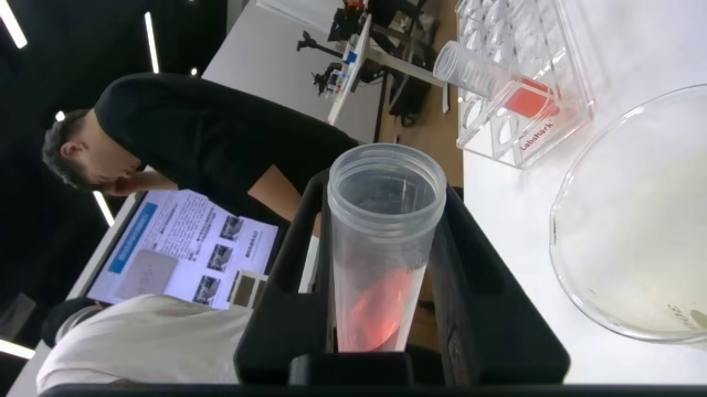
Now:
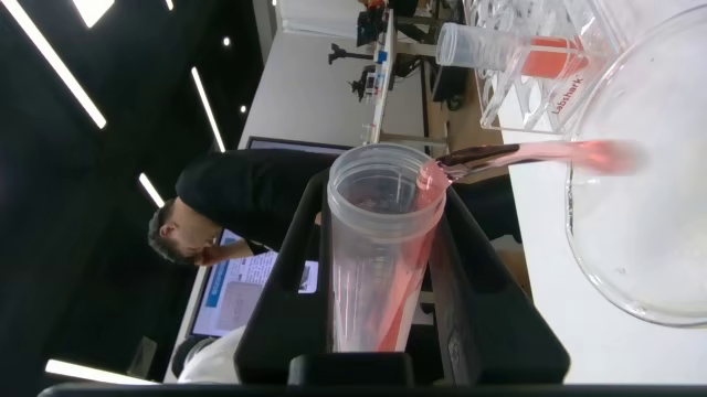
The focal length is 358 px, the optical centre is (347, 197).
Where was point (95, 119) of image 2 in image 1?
[15, 39]
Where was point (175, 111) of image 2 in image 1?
[116, 54]
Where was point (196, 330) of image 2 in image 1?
[90, 295]
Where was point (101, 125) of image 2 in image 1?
[20, 45]
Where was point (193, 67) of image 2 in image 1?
[147, 12]
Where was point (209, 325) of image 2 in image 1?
[107, 293]
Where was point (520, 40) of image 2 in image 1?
[512, 75]
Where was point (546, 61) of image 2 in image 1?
[528, 100]
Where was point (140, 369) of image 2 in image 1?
[8, 330]
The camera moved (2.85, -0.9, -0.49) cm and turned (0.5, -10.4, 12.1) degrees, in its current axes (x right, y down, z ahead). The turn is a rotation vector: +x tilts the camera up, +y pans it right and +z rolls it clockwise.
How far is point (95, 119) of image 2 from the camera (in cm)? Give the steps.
Match in image 1: (15, 39)
Lens distortion: small
Without the rotation = (15, 39) rotated by (-0.5, 10.4, -12.1) degrees = (99, 121)
Disparity in x = 99 - 95 = 4 px, too small to triangulate
Estimated depth: about 343.7 cm
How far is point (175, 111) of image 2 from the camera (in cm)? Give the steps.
Match in image 1: (116, 54)
Lens distortion: small
Without the rotation = (116, 54) rotated by (-0.5, 10.4, -12.1) degrees = (178, 111)
Disparity in x = 178 - 175 = 3 px, too small to triangulate
Estimated depth: about 429.9 cm
